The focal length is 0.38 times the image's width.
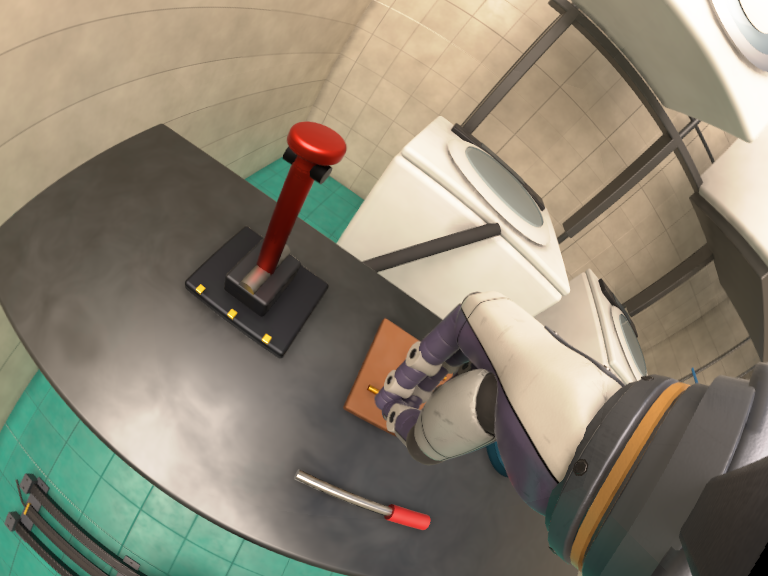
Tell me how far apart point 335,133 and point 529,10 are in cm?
166.6

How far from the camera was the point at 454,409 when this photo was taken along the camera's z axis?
9.3 centimetres

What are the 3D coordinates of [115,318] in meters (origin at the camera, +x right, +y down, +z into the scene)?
(-0.281, 0.032, 0.216)

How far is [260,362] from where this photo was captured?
28.8 centimetres

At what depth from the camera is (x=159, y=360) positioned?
22.7 centimetres

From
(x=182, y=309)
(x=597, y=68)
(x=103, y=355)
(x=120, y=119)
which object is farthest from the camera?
(x=597, y=68)

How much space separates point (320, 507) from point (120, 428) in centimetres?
21.1

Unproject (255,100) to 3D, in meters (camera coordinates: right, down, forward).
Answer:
(-0.588, -0.858, 1.066)

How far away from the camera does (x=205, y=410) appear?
0.231m

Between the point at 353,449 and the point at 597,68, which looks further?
the point at 597,68

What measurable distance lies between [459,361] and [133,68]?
3.158ft

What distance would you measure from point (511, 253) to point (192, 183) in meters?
0.781

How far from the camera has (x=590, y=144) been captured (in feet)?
4.085

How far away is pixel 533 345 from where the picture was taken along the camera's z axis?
8.6 centimetres

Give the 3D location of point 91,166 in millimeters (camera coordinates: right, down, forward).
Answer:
(-442, -183, 257)

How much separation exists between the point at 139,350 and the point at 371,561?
1.069 ft

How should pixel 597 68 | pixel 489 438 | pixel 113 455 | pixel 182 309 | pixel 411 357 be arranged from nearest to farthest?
pixel 489 438, pixel 411 357, pixel 182 309, pixel 113 455, pixel 597 68

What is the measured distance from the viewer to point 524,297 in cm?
86.4

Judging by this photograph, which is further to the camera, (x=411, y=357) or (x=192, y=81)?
(x=192, y=81)

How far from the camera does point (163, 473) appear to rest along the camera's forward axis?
175mm

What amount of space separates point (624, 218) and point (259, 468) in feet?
7.034

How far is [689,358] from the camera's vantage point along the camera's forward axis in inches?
57.51

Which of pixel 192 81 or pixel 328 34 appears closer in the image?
pixel 192 81
